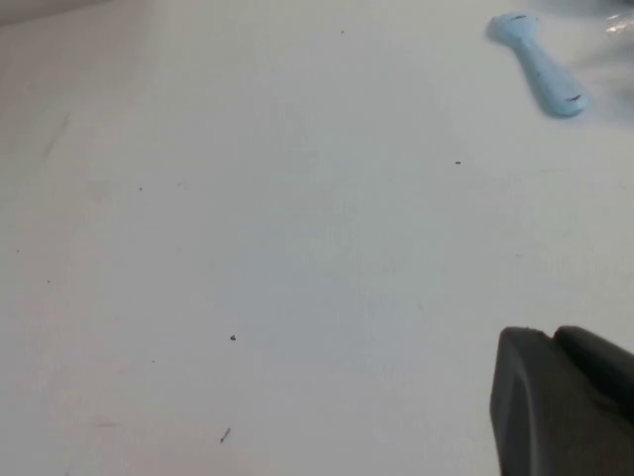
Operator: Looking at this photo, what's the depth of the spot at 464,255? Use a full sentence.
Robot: Along the camera's viewing axis, the spot at 464,255 is 0.307 metres out.
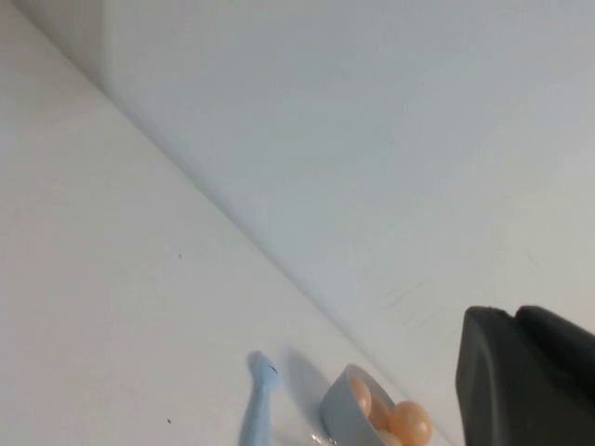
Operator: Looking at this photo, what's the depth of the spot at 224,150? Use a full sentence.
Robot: Along the camera's viewing axis, the spot at 224,150 is 0.778 metres out.
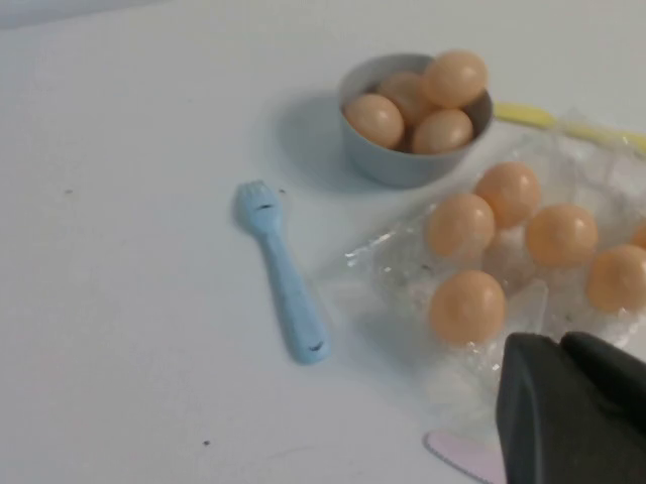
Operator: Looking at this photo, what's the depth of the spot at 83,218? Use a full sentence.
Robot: Along the camera's viewing axis, the spot at 83,218 is 0.459 metres out.
